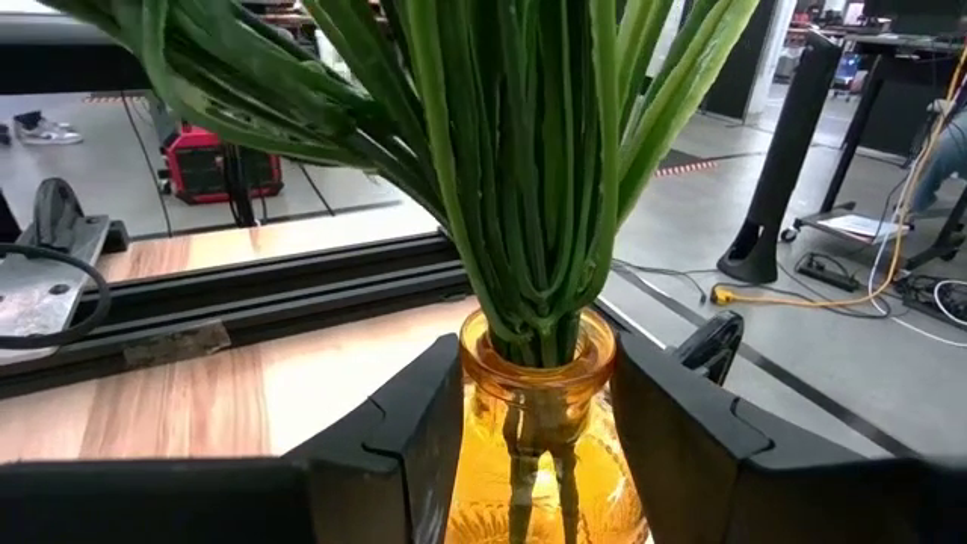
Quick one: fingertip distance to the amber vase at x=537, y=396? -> 1.9 cm
